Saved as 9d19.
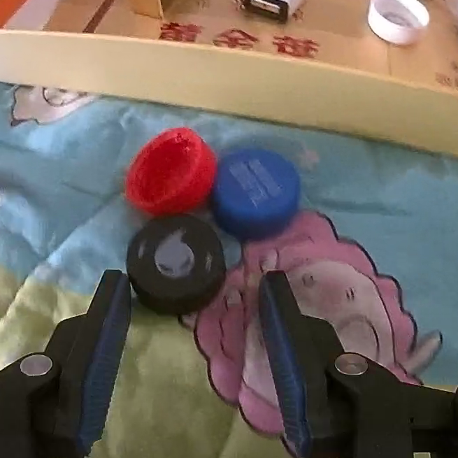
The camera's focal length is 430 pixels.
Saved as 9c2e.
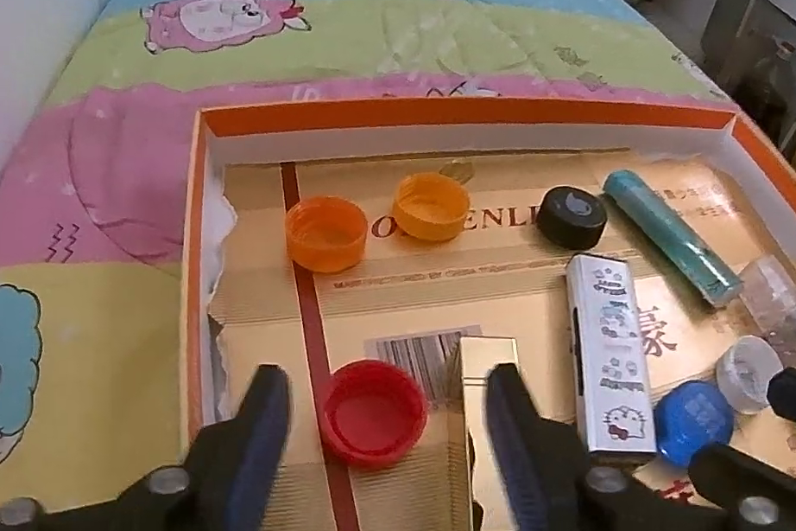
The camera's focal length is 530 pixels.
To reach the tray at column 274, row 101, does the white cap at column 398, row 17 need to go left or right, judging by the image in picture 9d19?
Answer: Left
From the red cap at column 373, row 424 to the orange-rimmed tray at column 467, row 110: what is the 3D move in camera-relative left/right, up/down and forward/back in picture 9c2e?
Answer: 4 centimetres to the right / 11 centimetres up / 9 centimetres forward
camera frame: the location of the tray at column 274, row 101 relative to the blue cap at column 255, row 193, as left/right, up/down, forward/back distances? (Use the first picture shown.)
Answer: 1 centimetre to the right / 3 centimetres up / 2 centimetres forward
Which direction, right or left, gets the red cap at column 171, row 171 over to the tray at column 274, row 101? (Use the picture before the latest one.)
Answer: Right
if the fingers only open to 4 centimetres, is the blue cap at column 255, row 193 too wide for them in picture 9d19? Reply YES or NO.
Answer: NO
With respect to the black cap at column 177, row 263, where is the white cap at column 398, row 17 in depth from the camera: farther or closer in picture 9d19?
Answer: Farther
